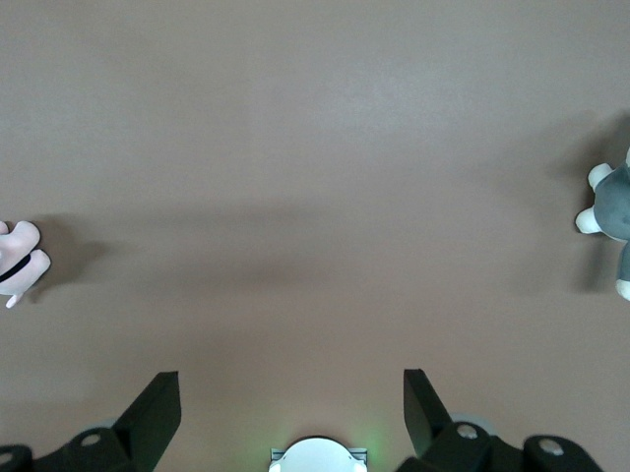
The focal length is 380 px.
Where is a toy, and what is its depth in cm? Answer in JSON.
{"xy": [23, 265], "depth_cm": 60.8}
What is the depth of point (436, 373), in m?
0.684
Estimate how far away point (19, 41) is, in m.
0.572
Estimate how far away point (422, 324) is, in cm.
66.3
